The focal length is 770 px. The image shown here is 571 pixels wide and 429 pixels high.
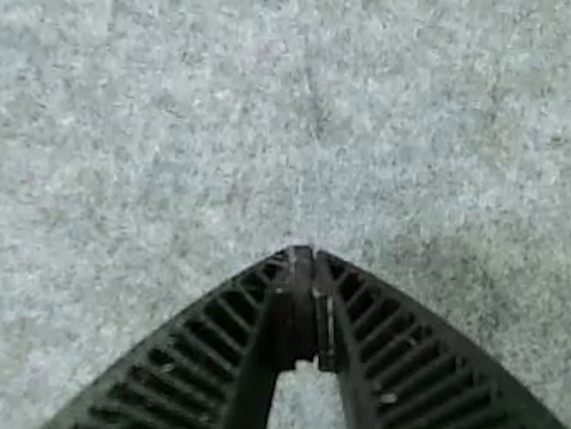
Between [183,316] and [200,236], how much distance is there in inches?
2.07

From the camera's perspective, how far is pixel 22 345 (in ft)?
0.527

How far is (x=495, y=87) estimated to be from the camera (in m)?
0.158

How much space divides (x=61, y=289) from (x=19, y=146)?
33 mm

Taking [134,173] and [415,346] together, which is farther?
[134,173]

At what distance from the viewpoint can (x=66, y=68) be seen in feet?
0.570

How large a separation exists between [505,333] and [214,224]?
61mm

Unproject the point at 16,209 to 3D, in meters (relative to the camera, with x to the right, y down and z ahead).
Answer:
(-0.056, -0.001, 0.168)

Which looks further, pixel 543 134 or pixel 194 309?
pixel 543 134

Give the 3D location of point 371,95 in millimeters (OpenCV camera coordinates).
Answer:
(18, -25, 161)

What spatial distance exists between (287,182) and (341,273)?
45 mm

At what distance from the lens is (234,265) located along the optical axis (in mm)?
158

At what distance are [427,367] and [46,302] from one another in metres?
0.092

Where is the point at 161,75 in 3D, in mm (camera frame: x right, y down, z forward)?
(-27, -31, 170)

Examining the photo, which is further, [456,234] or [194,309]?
[456,234]

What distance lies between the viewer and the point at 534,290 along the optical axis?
147mm

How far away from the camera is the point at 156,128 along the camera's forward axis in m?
0.167

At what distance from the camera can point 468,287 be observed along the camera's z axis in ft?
0.488

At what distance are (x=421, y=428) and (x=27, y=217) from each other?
107 mm

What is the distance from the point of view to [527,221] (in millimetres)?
150

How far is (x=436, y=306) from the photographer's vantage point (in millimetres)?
149
